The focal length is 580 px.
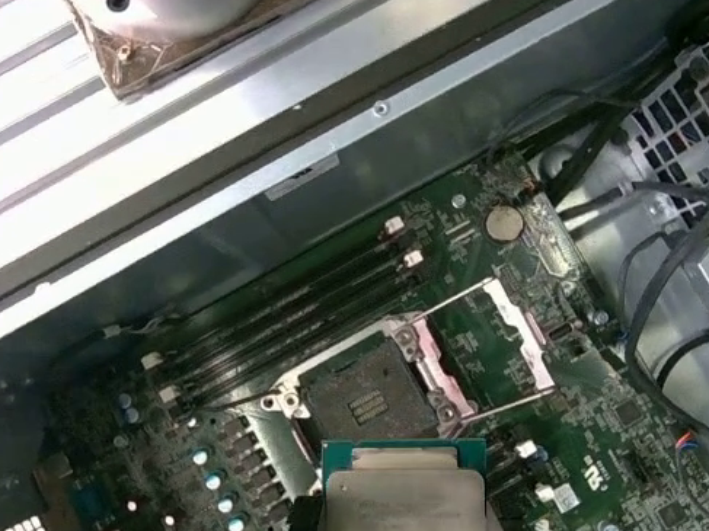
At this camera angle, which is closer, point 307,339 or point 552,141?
point 307,339

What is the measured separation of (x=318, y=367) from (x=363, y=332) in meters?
0.031

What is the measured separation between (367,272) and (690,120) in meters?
0.178

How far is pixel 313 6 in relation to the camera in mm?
368

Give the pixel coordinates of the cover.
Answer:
(529, 344)

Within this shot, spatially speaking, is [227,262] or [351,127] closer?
[351,127]

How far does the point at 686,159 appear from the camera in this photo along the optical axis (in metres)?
0.293

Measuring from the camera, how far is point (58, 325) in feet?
0.767

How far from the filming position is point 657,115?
29.9 centimetres

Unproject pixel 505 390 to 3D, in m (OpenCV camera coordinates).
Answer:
(0.082, 0.068, 0.308)

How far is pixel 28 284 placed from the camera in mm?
176

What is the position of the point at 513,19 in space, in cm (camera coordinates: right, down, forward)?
(4.8, -7.5, 17.8)

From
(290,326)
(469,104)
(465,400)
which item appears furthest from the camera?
(290,326)

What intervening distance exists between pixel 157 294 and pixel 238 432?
3.50 inches

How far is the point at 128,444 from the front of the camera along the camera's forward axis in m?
0.314

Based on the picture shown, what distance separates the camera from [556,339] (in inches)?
12.20

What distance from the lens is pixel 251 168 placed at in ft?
0.578

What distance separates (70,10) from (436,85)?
29.4cm
